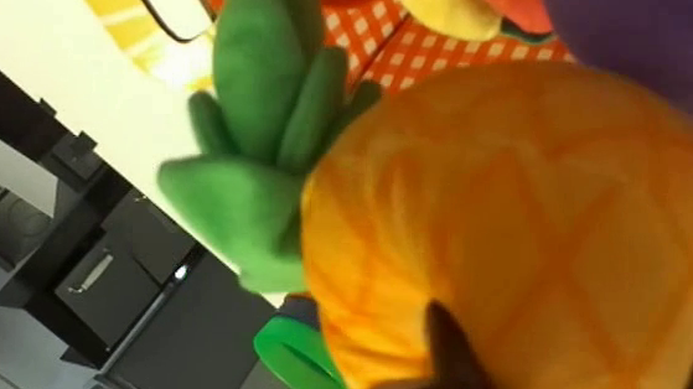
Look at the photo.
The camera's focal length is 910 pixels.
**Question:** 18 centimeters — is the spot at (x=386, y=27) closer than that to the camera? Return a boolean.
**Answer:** False

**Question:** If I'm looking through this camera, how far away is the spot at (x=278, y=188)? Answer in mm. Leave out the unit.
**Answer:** 188

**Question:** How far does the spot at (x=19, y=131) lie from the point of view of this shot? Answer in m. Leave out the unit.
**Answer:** 2.227

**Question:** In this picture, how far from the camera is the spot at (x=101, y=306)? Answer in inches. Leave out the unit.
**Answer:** 92.5

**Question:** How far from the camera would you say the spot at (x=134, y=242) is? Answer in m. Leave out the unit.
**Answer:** 2.416

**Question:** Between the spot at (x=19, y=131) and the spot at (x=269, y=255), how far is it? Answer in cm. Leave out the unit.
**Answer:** 218.3

